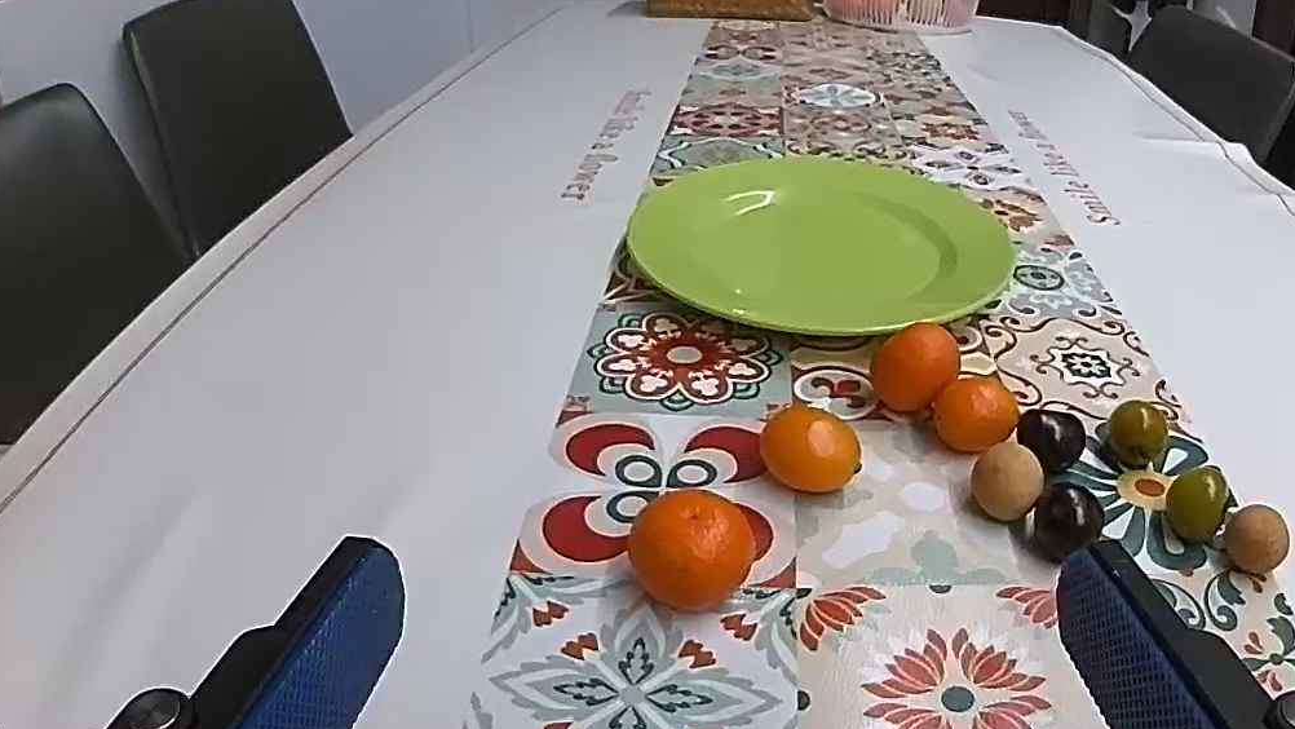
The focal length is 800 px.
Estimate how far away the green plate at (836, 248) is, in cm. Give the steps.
True size ≈ 21.3 cm
Opposite edges: (629, 230), (1012, 262)
Apparent size = sqrt((1012 - 629)^2 + (262 - 230)^2) = 384 px
Depth = focal length * true size / apparent size = 800 * 21.3 / 384 = 44.4 cm
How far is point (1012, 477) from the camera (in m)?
0.270
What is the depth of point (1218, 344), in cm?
38.6
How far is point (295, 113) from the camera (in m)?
1.070
